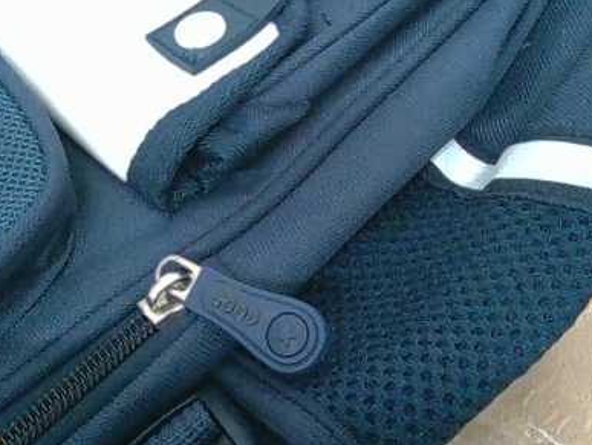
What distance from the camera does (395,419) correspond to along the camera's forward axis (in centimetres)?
11.5

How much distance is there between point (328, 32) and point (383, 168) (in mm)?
37

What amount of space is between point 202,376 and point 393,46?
93 millimetres

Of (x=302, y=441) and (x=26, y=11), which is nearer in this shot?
(x=302, y=441)

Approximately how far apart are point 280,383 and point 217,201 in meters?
0.043

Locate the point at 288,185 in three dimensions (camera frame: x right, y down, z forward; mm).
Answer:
(-2, -8, 137)

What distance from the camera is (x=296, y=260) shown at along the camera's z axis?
0.131 meters

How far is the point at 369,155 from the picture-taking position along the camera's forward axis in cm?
14.1

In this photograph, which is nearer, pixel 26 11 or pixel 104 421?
pixel 104 421

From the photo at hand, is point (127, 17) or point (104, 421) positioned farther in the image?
point (127, 17)

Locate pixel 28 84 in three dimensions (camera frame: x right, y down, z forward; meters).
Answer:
(-0.067, -0.035, 0.150)

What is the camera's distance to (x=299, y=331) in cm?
11.7

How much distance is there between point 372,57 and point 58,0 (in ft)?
0.284

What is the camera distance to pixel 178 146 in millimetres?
132

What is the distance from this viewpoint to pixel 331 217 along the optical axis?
0.441 ft

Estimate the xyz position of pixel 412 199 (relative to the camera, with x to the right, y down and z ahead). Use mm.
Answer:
(29, -6, 149)

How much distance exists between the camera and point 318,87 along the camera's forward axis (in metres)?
0.143

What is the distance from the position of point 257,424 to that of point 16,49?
0.112 m

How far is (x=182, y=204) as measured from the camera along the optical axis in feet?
0.449

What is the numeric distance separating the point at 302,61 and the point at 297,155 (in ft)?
0.075

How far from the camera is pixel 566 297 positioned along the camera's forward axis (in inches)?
4.69
